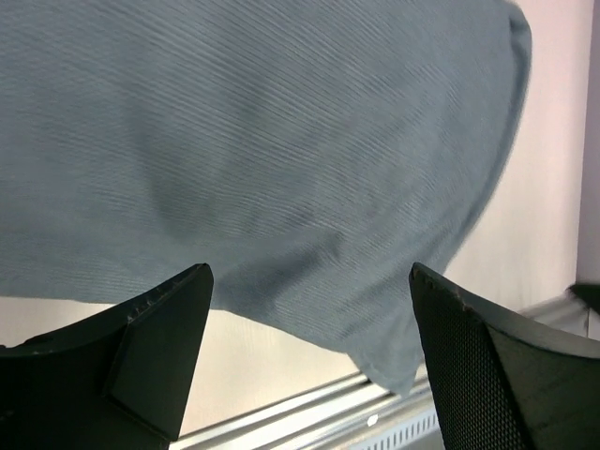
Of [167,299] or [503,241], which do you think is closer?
[167,299]

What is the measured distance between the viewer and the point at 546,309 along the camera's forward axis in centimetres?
64.7

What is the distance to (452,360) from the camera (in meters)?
0.10

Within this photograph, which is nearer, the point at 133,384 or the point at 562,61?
the point at 133,384

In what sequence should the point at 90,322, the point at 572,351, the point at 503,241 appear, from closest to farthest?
the point at 572,351 → the point at 90,322 → the point at 503,241

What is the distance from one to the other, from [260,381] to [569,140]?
0.65 metres

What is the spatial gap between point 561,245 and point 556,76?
29.1 cm

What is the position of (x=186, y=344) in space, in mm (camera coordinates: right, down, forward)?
(-39, 40, 121)

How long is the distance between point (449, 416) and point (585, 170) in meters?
0.76

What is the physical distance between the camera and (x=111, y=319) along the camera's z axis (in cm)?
9.1

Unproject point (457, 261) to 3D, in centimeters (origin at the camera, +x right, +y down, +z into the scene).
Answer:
(21.7, 5.0, 51.7)

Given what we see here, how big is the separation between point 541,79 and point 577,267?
0.37 meters

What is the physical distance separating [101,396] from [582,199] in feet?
2.76

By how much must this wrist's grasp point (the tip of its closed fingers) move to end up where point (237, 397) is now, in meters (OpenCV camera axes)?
(-0.069, 0.155, 0.221)

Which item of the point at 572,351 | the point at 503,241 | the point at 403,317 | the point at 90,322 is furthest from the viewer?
the point at 503,241

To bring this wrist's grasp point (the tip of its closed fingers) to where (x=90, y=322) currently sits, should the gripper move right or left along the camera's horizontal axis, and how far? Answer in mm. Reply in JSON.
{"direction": "left", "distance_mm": 54}

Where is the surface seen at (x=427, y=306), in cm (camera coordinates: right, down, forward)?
(4.3, 2.8, 12.7)

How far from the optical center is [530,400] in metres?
0.07

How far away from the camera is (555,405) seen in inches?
2.37

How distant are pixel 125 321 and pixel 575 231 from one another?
2.631 feet

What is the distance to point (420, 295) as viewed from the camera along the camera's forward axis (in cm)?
13.5

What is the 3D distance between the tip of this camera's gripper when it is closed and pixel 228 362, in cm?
25.4

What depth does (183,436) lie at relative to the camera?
0.35 meters

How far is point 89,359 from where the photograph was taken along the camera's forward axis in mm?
70

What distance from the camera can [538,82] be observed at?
22.48 inches

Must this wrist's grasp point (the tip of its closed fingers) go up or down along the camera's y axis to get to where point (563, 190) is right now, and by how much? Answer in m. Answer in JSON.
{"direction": "up", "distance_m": 0.081}
